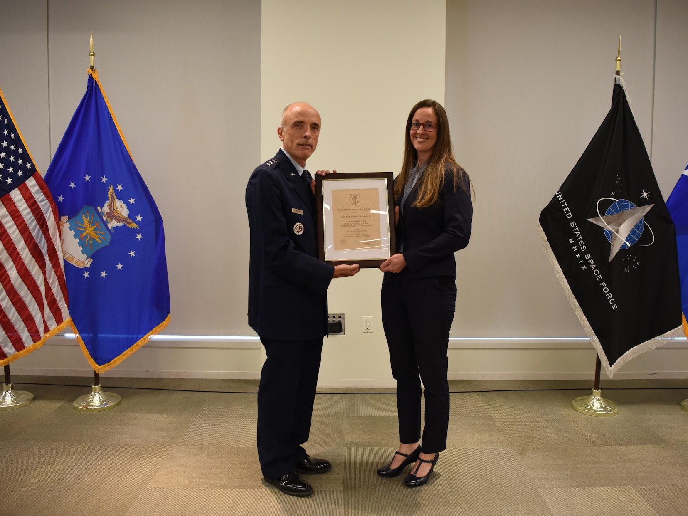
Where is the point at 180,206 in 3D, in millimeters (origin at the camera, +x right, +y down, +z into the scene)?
(-1165, -366, 3623)

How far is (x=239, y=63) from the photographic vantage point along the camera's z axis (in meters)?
3.51

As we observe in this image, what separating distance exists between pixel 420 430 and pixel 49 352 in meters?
2.72

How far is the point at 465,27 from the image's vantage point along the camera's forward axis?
3.45 m

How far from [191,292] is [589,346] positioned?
2903 mm

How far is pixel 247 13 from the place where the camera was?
3475mm

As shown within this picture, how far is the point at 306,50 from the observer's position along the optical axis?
3235mm

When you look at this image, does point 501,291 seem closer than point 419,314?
No

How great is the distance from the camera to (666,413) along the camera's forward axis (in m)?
2.96

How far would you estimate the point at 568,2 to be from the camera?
3431 millimetres

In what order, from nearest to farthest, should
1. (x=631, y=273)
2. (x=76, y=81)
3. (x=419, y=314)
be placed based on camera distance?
(x=419, y=314) < (x=631, y=273) < (x=76, y=81)

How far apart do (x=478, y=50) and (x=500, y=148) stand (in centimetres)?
70

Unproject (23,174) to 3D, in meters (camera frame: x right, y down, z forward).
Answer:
(-1.84, -0.48, 2.96)

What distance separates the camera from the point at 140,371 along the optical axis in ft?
11.9

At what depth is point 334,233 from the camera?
6.95 ft

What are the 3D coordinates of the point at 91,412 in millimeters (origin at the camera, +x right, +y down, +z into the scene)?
(-1479, 908, 3020)

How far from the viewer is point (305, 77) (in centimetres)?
325

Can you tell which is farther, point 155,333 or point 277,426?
point 155,333

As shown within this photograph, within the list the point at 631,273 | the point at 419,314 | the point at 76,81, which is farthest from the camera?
the point at 76,81

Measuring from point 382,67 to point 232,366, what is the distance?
2290 millimetres

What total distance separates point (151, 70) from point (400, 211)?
92.2 inches

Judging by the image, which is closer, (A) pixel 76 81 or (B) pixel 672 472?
(B) pixel 672 472

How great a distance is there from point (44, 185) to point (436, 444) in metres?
2.61
